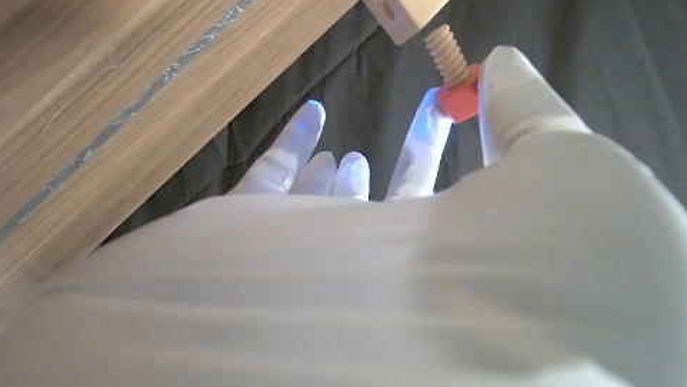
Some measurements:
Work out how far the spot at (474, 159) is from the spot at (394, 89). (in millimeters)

201 mm

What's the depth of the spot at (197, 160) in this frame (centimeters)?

56 cm

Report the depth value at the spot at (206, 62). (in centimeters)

33 cm

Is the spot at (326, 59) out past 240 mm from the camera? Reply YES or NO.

YES

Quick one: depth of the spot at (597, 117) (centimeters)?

60 cm

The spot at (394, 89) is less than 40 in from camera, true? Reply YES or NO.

YES

